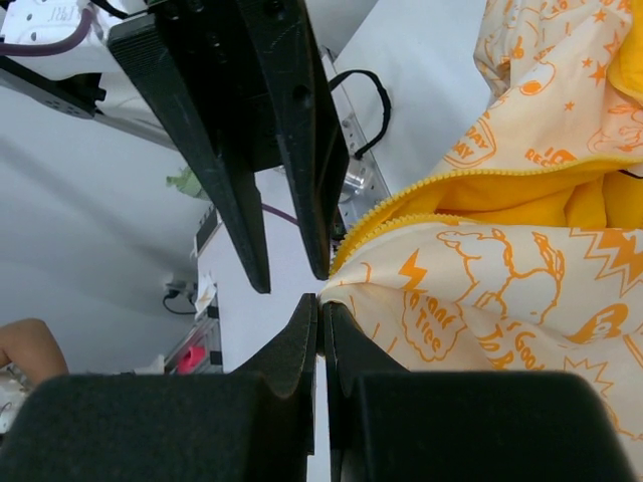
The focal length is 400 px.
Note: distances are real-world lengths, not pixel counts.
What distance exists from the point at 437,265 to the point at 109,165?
99.4 centimetres

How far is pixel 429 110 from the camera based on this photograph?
522 millimetres

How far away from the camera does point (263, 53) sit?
0.518ft

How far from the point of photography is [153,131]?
2.540ft

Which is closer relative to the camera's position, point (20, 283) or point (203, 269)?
point (203, 269)

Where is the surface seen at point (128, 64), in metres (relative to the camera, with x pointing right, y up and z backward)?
(-0.082, 0.074, -0.159)

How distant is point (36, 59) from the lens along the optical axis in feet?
1.20

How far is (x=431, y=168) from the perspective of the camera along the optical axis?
0.50 meters

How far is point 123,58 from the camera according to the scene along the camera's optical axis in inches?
6.23

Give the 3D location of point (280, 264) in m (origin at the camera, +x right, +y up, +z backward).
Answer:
(-0.088, -0.034, -0.722)

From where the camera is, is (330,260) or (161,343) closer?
(330,260)

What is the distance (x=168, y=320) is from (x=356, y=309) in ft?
5.11

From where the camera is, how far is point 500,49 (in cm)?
33.1

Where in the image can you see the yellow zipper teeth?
[408, 188]

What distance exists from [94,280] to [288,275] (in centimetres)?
89.3

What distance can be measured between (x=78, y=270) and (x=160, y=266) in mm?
235

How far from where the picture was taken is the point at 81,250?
1.15m

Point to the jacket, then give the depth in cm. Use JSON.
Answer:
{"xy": [482, 281], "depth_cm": 15.1}

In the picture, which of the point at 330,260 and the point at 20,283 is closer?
the point at 330,260
